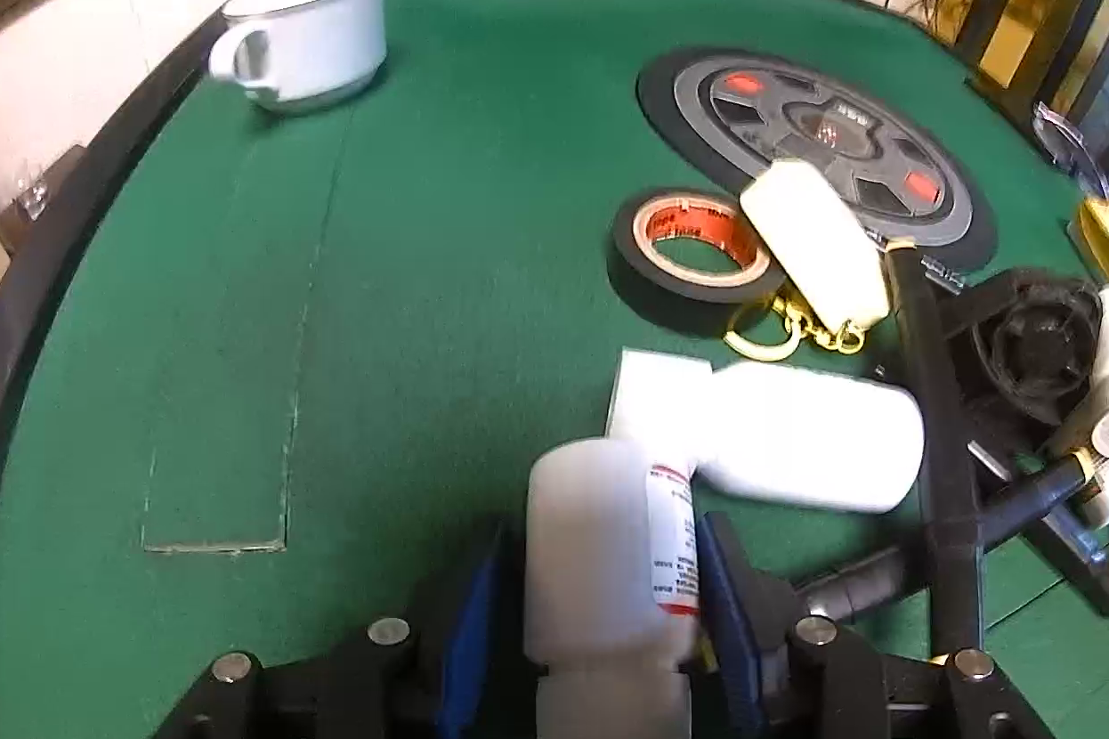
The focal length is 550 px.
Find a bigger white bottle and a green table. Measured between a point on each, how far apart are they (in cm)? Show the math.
Bigger white bottle: at (807, 436), depth ~ 11.9 cm
Green table: at (273, 334), depth ~ 15.1 cm
Gap in the image plane ~ 15.3 cm
Depth gap = 15.1 - 11.9 = 3.2 cm
Straight-line distance = sqrt(gap in the image plane**2 + depth gap**2) = sqrt(15.3**2 + 3.2**2) = 15.6 cm
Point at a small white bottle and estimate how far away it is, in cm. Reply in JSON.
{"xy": [603, 583], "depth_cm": 9.2}
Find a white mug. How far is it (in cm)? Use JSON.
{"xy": [309, 36], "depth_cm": 18.6}
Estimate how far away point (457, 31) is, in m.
0.30
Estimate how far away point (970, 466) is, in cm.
11.3
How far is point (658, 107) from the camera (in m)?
0.26
